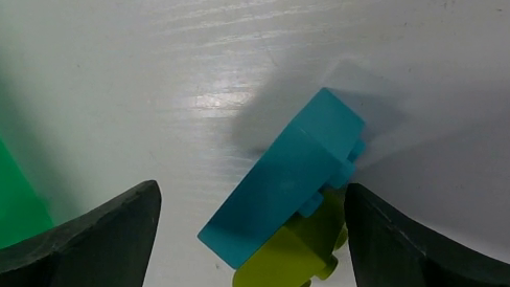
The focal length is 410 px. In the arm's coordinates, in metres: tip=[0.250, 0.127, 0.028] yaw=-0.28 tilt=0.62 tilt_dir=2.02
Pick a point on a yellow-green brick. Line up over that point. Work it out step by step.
Yellow-green brick: pixel (288, 268)
Where the gripper would land: (250, 191)
Offset right in the image ≈ 0.021 m
Offset up in the image ≈ -0.017 m
Image right, in the arm's axes = (cos(yaw), sin(yaw)) = (cos(-0.28), sin(-0.28)) = (0.961, -0.276)
Image up, in the arm's axes = (-sin(yaw), cos(yaw)) = (0.276, 0.961)
Move = offset right × image right + offset up × image up = 0.021 × (0.961, -0.276) + (-0.017) × (0.276, 0.961) = (0.015, -0.022) m
Goal = tip + move = (0.250, 0.127) + (0.015, -0.022) = (0.265, 0.105) m
Length of the move = √(0.015² + (-0.022)²) = 0.027 m
Lined up to begin with (within 0.02 m)? 0.027 ≥ 0.02, so no
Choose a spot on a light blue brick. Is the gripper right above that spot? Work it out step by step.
Light blue brick: pixel (288, 169)
Where the gripper would land: (250, 191)
Offset right in the image ≈ 0.021 m
Offset up in the image ≈ 0.021 m
Image right, in the arm's axes = (cos(yaw), sin(yaw)) = (cos(-0.28), sin(-0.28)) = (0.961, -0.276)
Image up, in the arm's axes = (-sin(yaw), cos(yaw)) = (0.276, 0.961)
Move = offset right × image right + offset up × image up = 0.021 × (0.961, -0.276) + 0.021 × (0.276, 0.961) = (0.026, 0.014) m
Goal = tip + move = (0.250, 0.127) + (0.026, 0.014) = (0.276, 0.141) m
Length of the move = √(0.026² + 0.014²) = 0.030 m
Lined up (within 0.02 m)? 0.030 ≥ 0.02, so no
